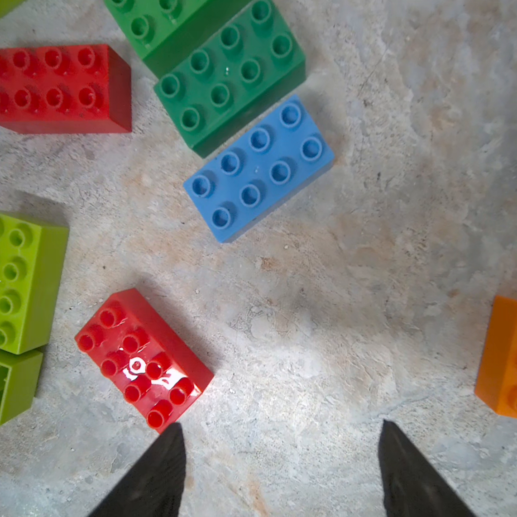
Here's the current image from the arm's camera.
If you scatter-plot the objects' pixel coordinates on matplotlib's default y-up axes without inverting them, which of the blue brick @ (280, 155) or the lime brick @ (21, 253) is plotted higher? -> The lime brick
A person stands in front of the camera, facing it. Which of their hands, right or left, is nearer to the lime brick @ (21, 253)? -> Right
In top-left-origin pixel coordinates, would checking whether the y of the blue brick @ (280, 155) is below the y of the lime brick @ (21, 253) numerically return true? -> Yes
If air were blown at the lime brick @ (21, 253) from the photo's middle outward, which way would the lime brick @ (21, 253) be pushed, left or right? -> Left
